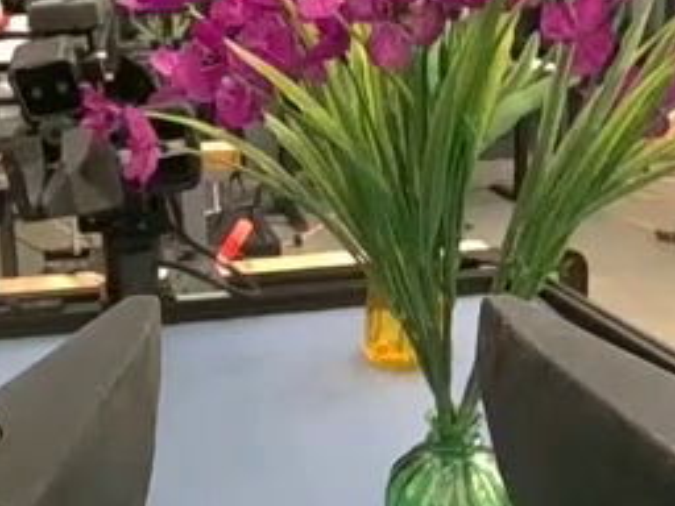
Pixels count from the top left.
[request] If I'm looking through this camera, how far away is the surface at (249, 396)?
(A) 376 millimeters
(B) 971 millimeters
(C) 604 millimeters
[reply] C
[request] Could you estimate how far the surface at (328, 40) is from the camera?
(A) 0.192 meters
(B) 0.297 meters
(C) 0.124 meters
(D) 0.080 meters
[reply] B
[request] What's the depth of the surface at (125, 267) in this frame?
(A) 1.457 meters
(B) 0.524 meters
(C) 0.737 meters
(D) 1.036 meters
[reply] C
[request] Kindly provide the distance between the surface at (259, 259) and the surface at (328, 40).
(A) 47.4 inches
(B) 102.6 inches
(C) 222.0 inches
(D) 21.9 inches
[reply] D
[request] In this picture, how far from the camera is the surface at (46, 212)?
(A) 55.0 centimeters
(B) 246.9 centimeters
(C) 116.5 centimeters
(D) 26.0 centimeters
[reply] A
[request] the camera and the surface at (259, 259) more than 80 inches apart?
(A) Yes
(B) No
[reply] B
